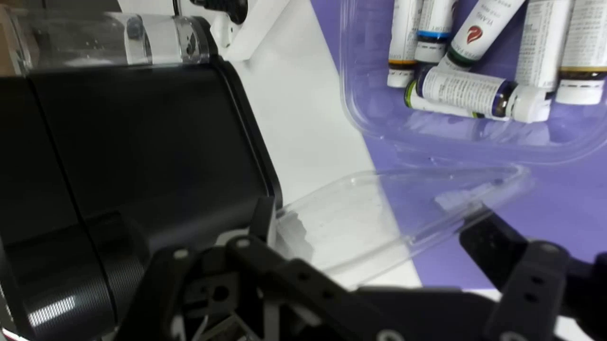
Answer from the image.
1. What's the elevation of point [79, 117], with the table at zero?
202 millimetres
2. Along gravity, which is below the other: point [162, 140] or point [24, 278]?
point [162, 140]
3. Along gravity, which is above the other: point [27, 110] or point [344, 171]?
point [27, 110]
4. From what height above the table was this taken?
283 millimetres
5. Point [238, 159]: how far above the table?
38 millimetres
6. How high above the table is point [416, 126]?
0 millimetres
